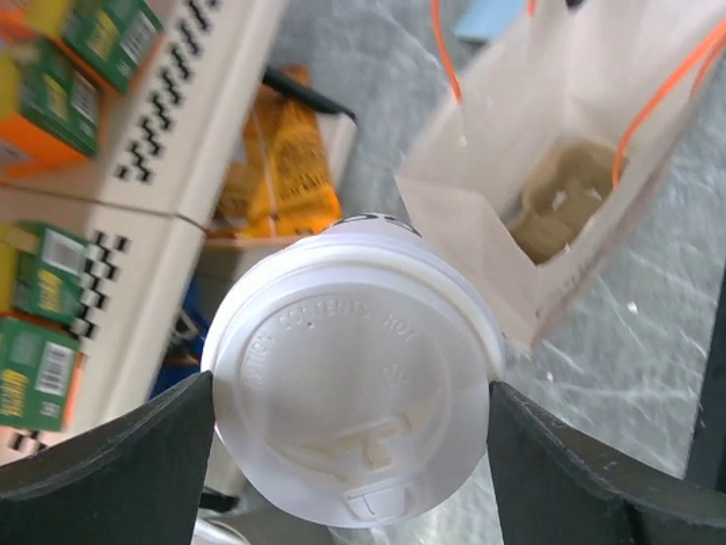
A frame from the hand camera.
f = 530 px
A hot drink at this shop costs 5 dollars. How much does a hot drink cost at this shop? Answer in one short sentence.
A hot drink costs 5 dollars.

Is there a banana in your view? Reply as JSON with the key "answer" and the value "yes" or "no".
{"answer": "no"}

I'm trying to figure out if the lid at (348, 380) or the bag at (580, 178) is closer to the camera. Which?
The lid.

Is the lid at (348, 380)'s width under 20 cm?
Yes.

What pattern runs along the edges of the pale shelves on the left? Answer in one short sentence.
The shelf edges have a black and white checkered pattern.

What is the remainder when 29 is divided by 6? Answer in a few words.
The remainder is 5.

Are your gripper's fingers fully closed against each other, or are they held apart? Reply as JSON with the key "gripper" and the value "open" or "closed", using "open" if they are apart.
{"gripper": "open"}

